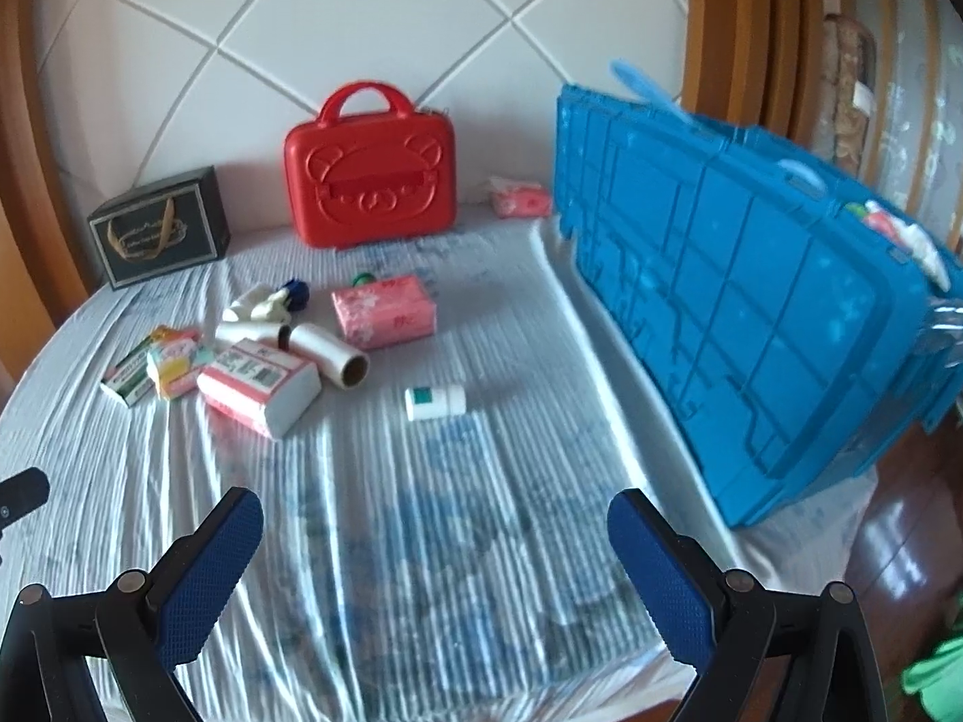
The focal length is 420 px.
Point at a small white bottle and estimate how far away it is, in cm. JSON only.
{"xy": [436, 402], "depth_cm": 42.2}
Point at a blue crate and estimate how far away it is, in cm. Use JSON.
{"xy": [765, 306], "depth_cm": 21.0}
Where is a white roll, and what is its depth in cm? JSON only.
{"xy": [332, 355], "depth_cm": 45.8}
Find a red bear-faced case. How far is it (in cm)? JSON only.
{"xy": [371, 173], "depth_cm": 64.1}
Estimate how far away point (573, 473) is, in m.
0.385
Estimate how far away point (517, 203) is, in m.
0.816
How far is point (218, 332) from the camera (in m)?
0.504
